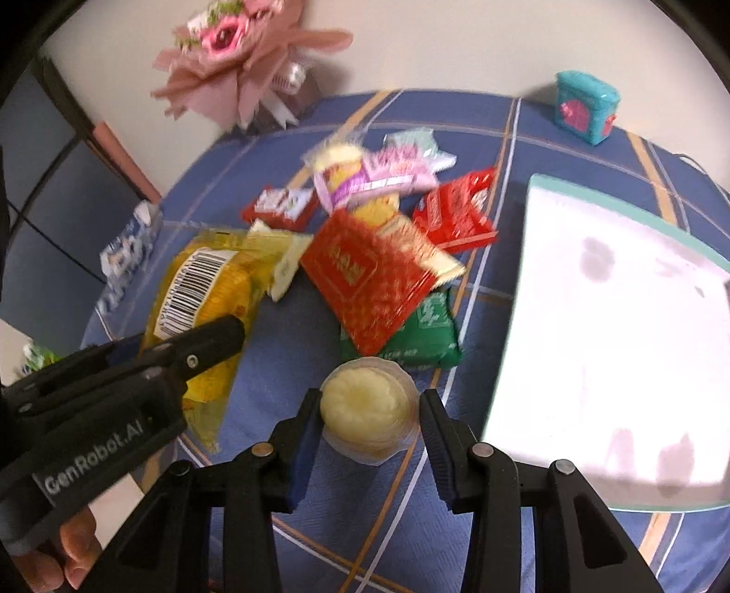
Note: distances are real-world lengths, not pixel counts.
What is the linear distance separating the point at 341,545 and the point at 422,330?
0.146 m

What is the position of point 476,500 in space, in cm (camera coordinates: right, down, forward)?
(3.0, 5.3, 5.7)

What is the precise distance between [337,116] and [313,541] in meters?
0.528

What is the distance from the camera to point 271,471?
6.6 centimetres

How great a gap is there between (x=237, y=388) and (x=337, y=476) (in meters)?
0.108

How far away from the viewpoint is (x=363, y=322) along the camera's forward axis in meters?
0.156

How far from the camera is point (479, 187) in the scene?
0.659ft

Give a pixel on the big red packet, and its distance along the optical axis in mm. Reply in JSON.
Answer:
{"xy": [368, 277], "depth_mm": 163}

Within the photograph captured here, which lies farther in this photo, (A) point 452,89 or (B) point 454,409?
(A) point 452,89

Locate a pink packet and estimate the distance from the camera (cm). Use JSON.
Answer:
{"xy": [377, 178], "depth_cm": 21.7}

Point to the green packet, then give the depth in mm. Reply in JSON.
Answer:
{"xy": [428, 337], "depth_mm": 159}

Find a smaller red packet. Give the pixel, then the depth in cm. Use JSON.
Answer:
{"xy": [456, 212], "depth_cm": 17.9}

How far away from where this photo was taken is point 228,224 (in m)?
0.322

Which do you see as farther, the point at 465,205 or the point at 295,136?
the point at 295,136

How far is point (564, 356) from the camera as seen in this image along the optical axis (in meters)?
0.146

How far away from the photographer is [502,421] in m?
0.140

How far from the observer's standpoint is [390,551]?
117 mm

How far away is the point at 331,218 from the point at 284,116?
0.324m

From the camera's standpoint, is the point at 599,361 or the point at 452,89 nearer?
the point at 599,361

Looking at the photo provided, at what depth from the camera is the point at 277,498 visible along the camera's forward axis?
2.26 inches

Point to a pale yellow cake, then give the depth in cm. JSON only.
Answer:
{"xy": [368, 407], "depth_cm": 9.2}

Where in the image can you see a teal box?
[584, 108]

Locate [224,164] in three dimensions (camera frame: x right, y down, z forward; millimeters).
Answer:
(-263, -254, 448)
